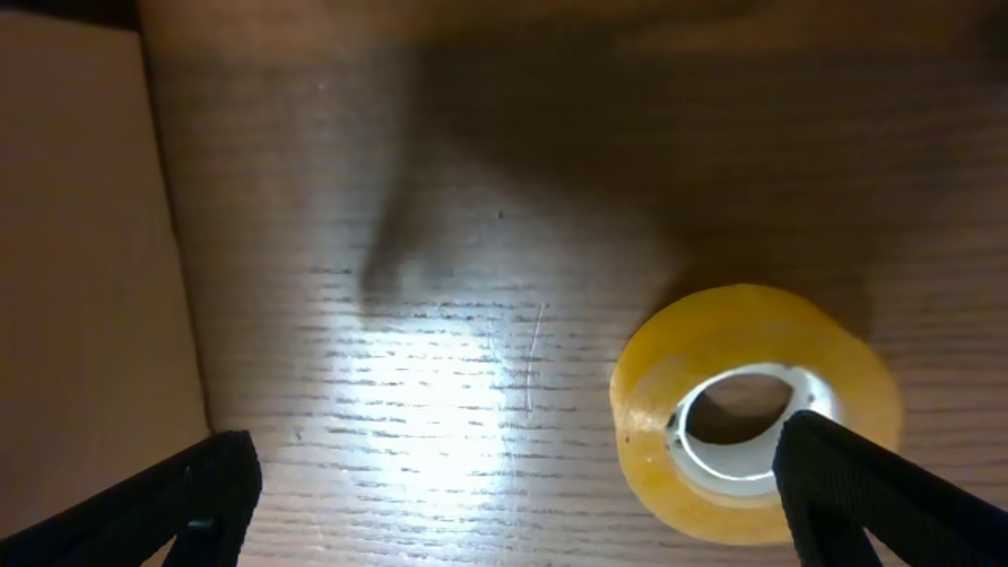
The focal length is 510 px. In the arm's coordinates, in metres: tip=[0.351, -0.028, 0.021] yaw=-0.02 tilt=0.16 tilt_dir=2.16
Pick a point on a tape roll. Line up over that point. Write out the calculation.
Tape roll: pixel (744, 329)
Going straight down, the gripper lands at: (512, 380)
Error right in the picture ≈ 0.048 m
Error up in the picture ≈ 0.023 m
Picture right, in the arm's axes = (cos(yaw), sin(yaw)) = (cos(-0.02), sin(-0.02)) = (1.000, -0.020)
Picture up, in the arm's axes = (-sin(yaw), cos(yaw)) = (0.020, 1.000)
Move = error right × picture right + error up × picture up = 0.048 × (1.000, -0.020) + 0.023 × (0.020, 1.000) = (0.048, 0.022) m
Target = tip + move = (0.351, -0.028) + (0.048, 0.022) = (0.399, -0.006) m
Length of the move = √(0.048² + 0.022²) = 0.053 m
Lined up before the move (within 0.02 m)? 0.053 ≥ 0.02, so no
